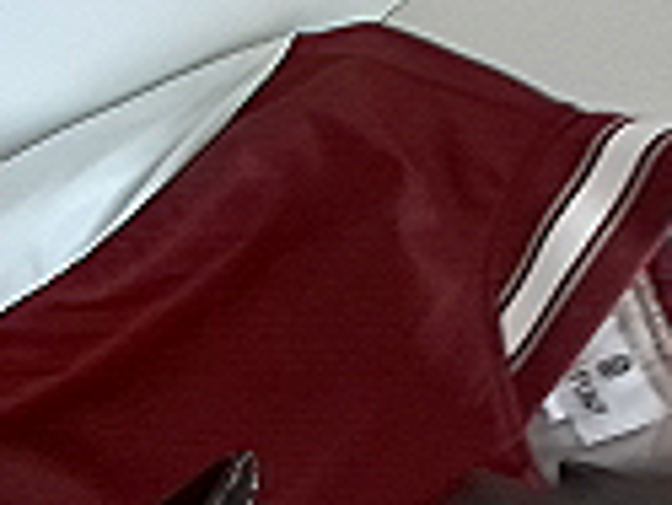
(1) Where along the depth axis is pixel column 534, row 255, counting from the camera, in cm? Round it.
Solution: The depth is 19 centimeters.
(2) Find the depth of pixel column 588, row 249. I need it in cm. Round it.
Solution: The camera is 19 centimeters from pixel column 588, row 249.
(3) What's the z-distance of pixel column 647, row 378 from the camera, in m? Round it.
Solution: It's about 0.19 meters away.
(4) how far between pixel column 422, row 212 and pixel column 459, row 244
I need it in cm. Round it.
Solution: That's roughly 2 centimeters.
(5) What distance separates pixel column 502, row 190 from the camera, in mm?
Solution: That's 208 millimeters.
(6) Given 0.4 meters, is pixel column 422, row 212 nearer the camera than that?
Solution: Yes.
